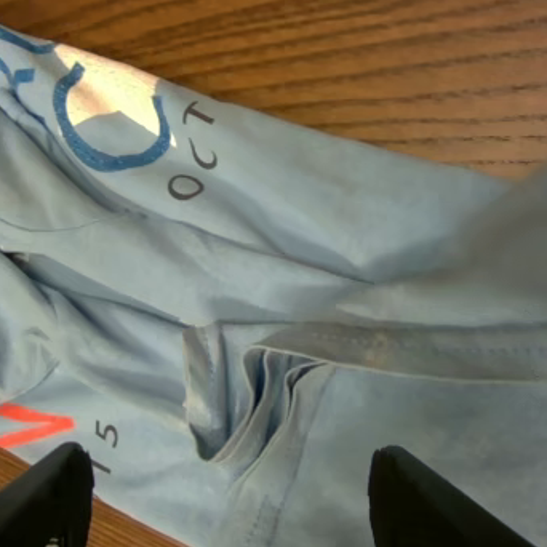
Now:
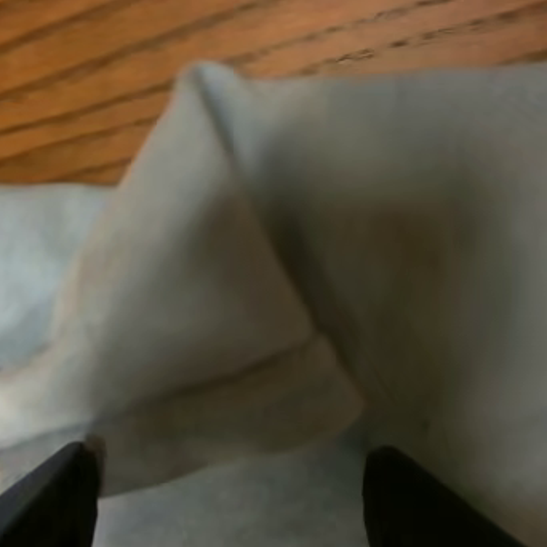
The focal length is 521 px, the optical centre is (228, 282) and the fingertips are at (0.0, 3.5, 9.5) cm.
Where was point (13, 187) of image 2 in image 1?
[425, 161]
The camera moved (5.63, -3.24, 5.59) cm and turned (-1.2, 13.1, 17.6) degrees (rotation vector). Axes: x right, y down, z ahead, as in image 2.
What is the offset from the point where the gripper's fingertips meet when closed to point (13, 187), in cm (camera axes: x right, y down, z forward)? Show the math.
Match in image 1: (425, 161)
Lens distortion: small
With the camera's turn undone = (425, 161) rotated by (1.2, -13.1, -17.6) degrees = (256, 122)
Disparity in x = 256 - 13 = 243 px
Pixels from centre = 256 - 228 = 28 px
Depth = (focal length × move right - pixels from centre × move ahead) / disparity = (521 × 5.63 - 28 × 5.59) / 243 = (2933.23 - 156.52) / 243 = 2776.71 / 243 = 11.4 cm
Right of the camera = (x - centre x) × depth / focal length = (13 - 228) × 11.4 / 521 = -4.7 cm
Down from the camera = (y - centre y) × depth / focal length = (187 - 282) × 11.4 / 521 = -2.1 cm
From the fingertips = (right, down, depth) - fingertips = (-4.7, -2.1, 11.4) - (0.0, 3.5, 9.5) = (-4.7, -5.6, 1.9) cm
Between the fingers? no
